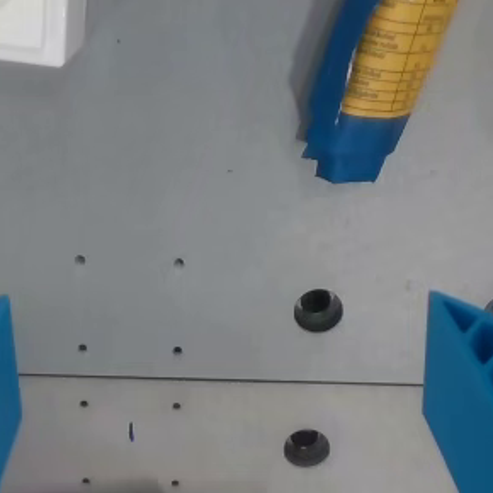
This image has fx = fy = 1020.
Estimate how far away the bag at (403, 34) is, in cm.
32.1
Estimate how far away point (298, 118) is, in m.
0.35
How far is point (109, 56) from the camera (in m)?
0.34
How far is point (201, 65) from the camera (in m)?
0.34
